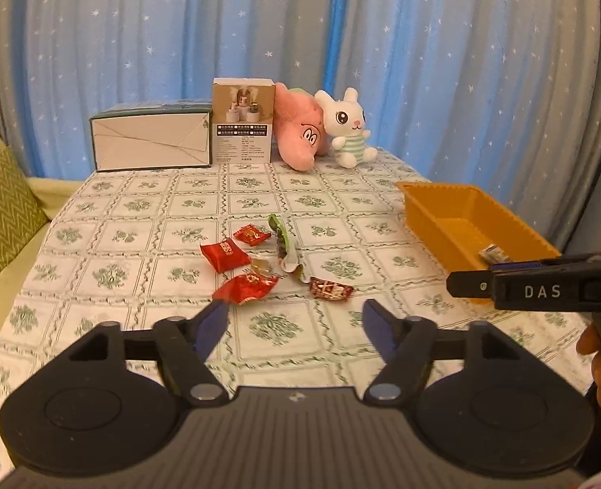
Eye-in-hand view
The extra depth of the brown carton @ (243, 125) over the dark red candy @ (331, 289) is 10 inches.
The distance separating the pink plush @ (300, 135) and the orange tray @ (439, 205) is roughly 13 inches.
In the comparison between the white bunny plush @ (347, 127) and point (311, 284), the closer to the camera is point (311, 284).
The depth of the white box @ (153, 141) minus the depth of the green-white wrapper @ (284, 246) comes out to 7 inches.
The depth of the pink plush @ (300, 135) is 25 inches.
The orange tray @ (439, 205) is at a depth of 21 inches.
